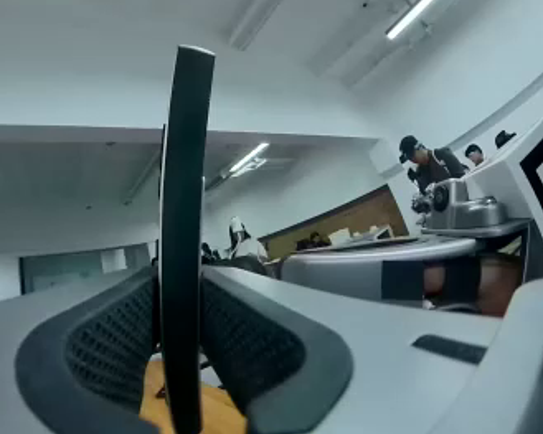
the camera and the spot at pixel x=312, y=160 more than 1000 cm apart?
No.
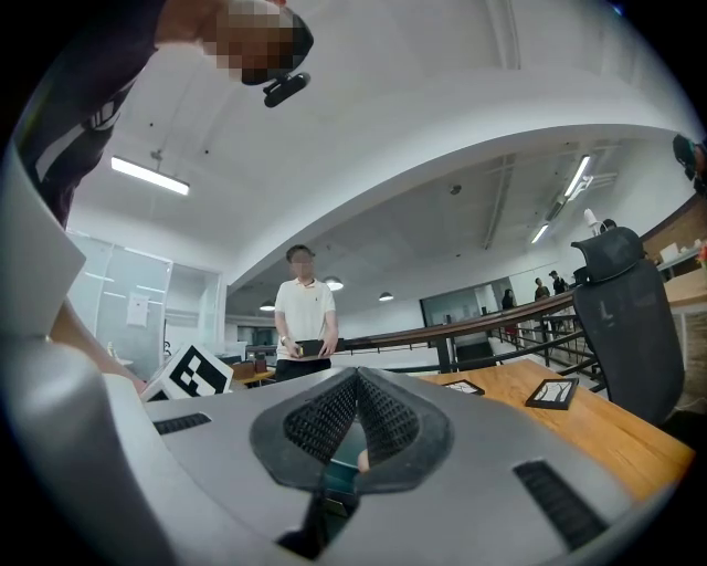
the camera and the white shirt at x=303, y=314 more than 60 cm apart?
Yes.
